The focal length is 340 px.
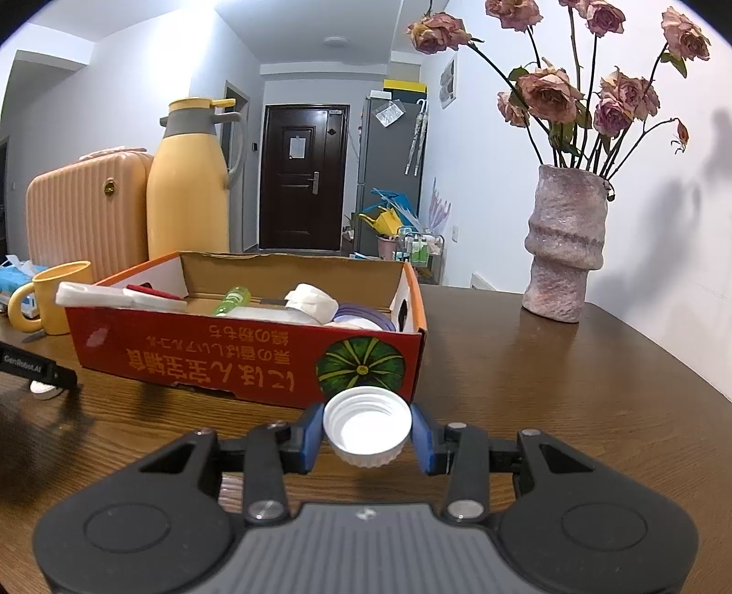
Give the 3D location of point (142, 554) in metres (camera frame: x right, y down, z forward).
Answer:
(-0.036, 0.036, 0.036)

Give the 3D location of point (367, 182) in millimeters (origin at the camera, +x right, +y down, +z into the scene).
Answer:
(1, -1286, 2769)

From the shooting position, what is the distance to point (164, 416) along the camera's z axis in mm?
214

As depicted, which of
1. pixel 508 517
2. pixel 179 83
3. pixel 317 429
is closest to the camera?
pixel 508 517

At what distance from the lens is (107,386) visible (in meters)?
0.232

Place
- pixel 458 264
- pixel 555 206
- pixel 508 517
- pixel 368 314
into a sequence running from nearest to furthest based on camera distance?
pixel 508 517
pixel 368 314
pixel 555 206
pixel 458 264

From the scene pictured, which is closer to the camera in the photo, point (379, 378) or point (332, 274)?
point (379, 378)

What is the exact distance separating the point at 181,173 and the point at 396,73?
11.797 feet

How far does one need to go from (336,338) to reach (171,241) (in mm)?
375

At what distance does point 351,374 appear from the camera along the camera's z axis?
0.743 ft

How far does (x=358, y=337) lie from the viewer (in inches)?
8.43

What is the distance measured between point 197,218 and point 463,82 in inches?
72.17

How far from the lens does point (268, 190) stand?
168.61 inches

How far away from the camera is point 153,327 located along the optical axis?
0.725ft

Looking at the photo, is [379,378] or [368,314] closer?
[379,378]

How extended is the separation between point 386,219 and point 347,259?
2226 millimetres

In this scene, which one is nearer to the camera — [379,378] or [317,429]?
[317,429]

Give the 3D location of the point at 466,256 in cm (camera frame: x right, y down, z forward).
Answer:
(48.6, -36.3, 160.1)

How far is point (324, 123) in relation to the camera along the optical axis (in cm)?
397.3

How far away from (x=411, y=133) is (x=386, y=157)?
316mm

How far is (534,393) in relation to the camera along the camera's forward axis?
0.287 metres

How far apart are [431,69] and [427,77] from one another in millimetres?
189

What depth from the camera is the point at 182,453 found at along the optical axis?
0.076 meters
